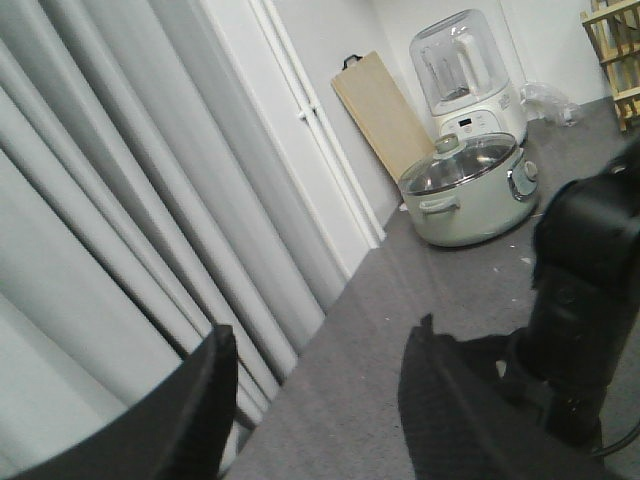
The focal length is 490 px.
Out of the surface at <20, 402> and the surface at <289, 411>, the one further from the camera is the surface at <289, 411>.
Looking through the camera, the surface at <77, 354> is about 0.644m away.
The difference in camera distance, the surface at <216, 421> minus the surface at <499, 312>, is -0.646m.
